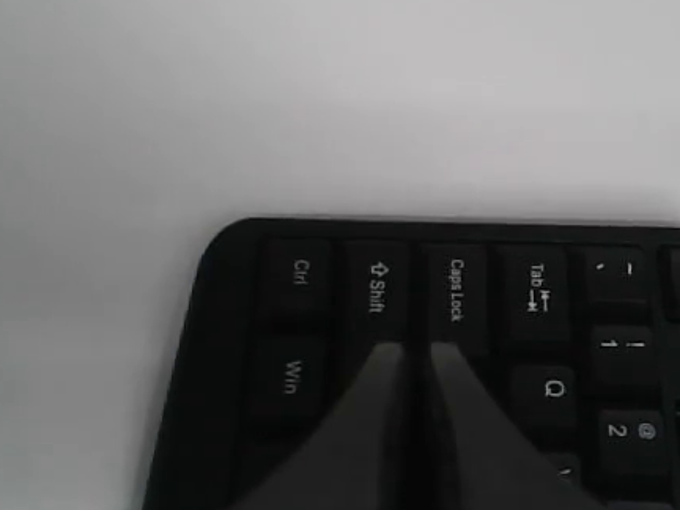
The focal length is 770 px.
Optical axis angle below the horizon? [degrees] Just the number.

69

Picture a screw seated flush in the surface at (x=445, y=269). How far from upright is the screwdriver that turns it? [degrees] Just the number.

3

